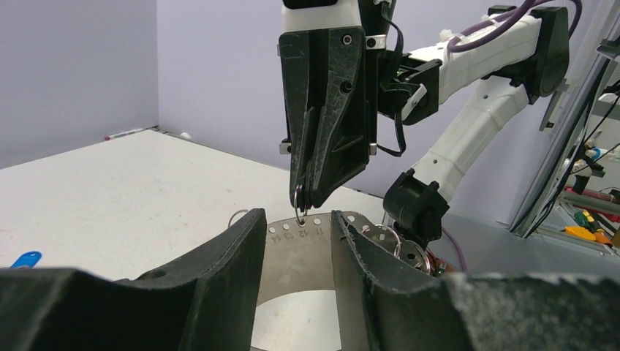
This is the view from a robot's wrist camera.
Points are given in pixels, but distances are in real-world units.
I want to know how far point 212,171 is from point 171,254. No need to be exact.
303 mm.

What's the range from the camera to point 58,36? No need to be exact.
646 mm.

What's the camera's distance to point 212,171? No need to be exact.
734 mm.

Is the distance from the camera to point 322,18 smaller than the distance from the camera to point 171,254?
Yes.

